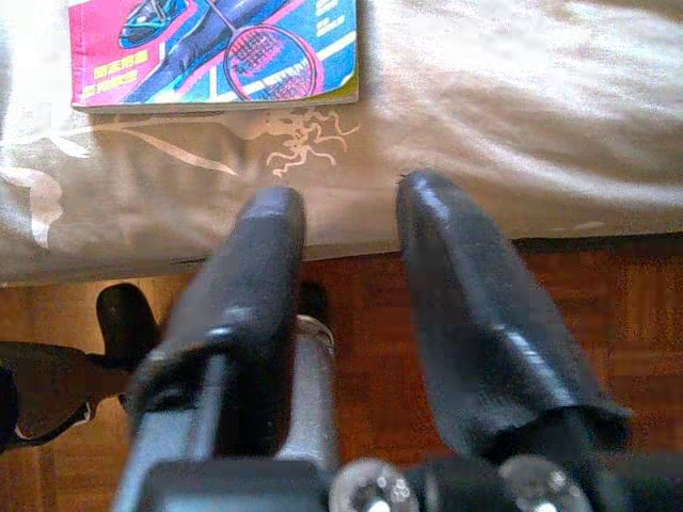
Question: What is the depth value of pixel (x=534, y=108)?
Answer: Close to 22.4 centimetres.

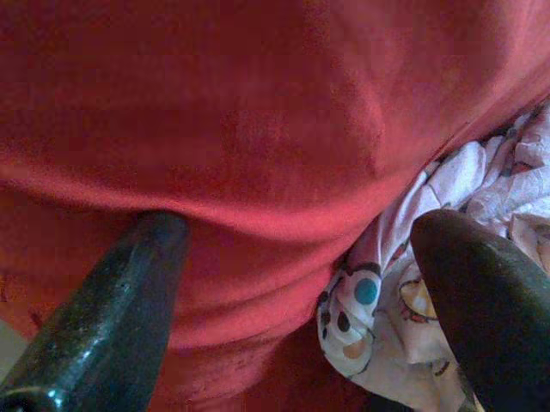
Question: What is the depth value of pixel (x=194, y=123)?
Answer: Close to 9.2 centimetres.

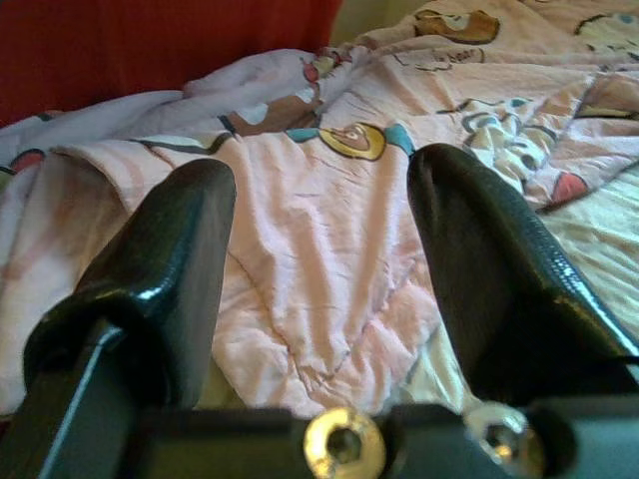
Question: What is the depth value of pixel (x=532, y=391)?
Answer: Close to 6.8 centimetres.

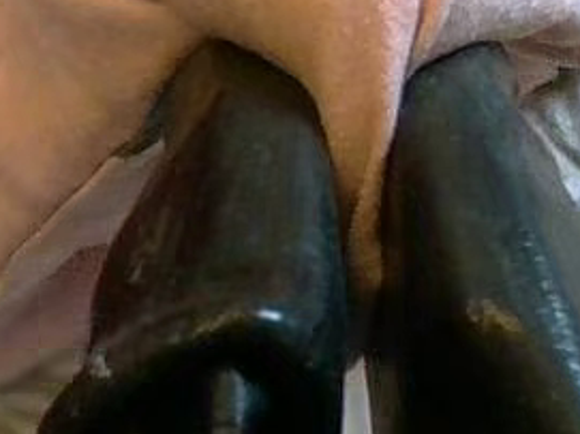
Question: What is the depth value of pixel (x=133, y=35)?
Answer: Close to 8.7 centimetres.

